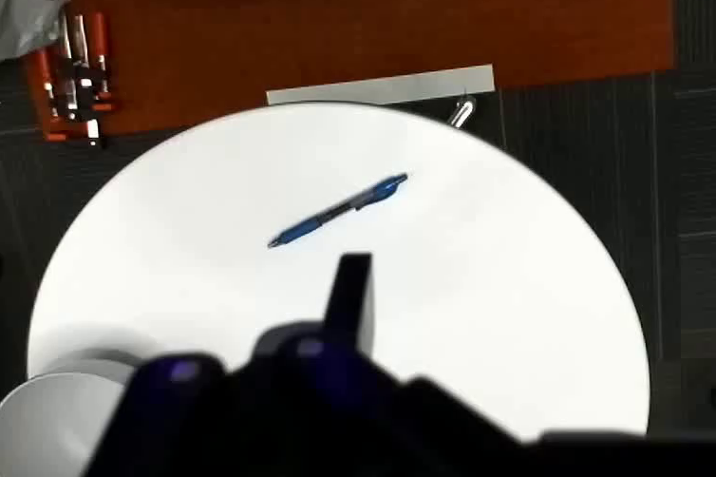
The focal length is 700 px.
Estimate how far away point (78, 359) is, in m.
0.665
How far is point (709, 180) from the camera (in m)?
1.450
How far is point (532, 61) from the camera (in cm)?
136.4
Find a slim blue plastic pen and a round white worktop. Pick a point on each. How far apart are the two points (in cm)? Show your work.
Slim blue plastic pen: pixel (339, 211), depth ≈ 62.6 cm
Round white worktop: pixel (147, 256), depth ≈ 63.7 cm
Offset in the image plane ≈ 18.1 cm
Depth offset = 63.7 - 62.6 = 1.1 cm
Straight-line distance = √(offset in the image plane² + depth offset²) = √(18.1² + 1.1²) = 18.1 cm
